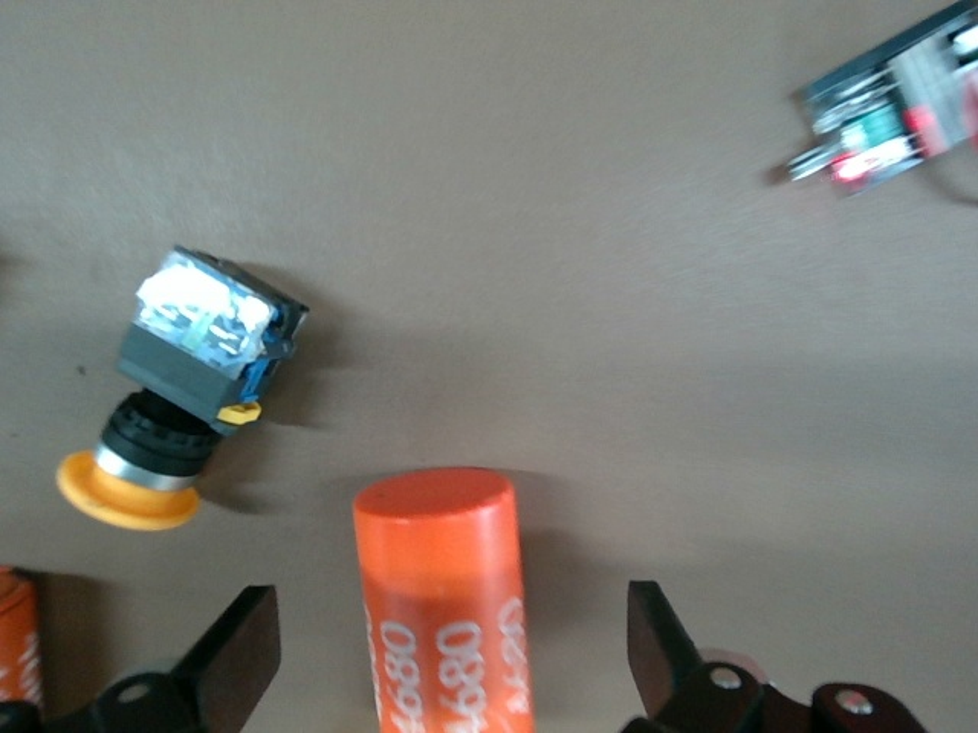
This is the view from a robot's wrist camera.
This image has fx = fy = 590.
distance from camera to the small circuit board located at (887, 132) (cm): 16.6
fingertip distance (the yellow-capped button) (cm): 9.7
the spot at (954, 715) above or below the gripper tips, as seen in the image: below
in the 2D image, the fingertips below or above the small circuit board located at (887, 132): below
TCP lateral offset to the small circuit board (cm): right 12.1
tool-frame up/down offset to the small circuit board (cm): up 13.0
